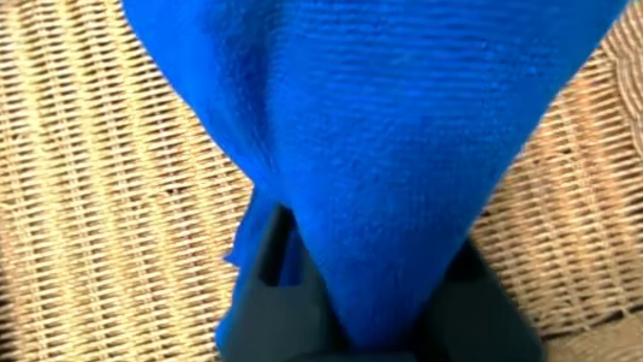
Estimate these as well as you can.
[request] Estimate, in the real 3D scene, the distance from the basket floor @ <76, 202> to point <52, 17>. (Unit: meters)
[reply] My estimate is 0.112 meters.
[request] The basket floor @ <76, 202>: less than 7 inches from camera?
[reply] no
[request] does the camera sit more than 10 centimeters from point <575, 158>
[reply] yes
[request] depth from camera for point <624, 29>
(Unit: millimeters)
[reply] 217 millimeters or so.
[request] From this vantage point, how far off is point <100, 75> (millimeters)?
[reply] Maybe 226 millimeters.
